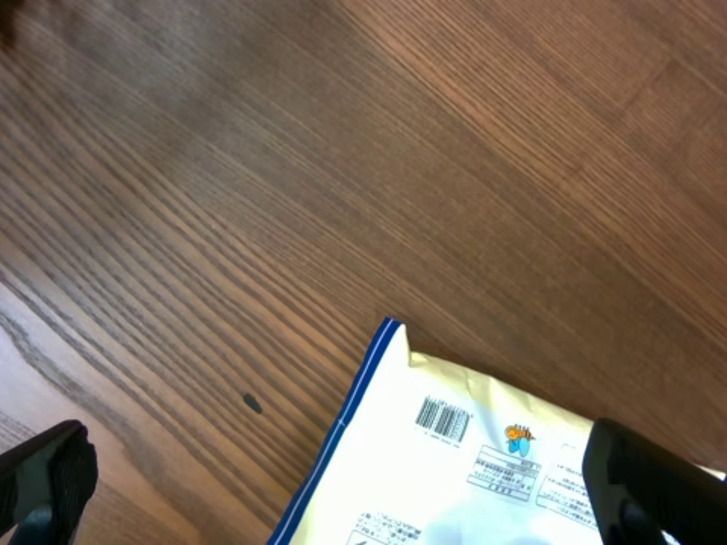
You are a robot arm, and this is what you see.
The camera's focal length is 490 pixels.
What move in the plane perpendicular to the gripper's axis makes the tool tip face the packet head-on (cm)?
right: 5.6 centimetres, then down: 12.1 centimetres
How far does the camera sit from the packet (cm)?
roughly 24.5 centimetres
